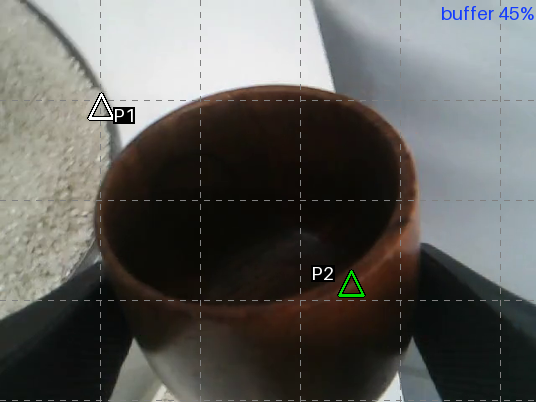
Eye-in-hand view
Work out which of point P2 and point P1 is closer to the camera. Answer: point P2
